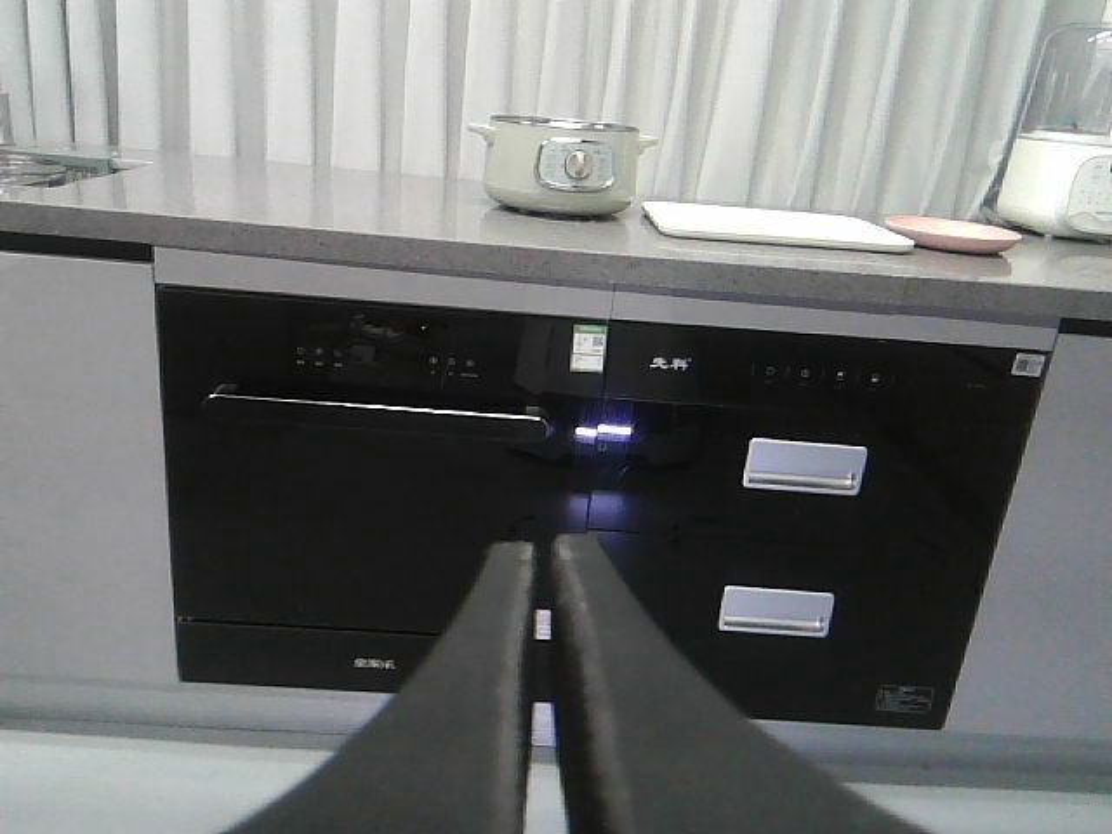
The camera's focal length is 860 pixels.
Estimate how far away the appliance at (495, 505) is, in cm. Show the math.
Actual size ≈ 118.2 cm
Endpoints: (169, 482), (994, 542)
Size in the image = sqrt((994 - 169)^2 + (542 - 482)^2) = 827 px
Depth = focal length * actual size / size in the image = 860 * 118.2 / 827 = 122.9 cm
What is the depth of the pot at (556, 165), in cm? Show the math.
Actual size ≈ 23.2 cm
Endpoints: (485, 161), (634, 171)
Size in the image = sqrt((634 - 485)^2 + (171 - 161)^2) = 149 px
Depth = focal length * actual size / size in the image = 860 * 23.2 / 149 = 133.9 cm
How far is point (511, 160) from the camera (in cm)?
129.7
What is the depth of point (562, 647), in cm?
10.0
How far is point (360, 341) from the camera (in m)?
1.144
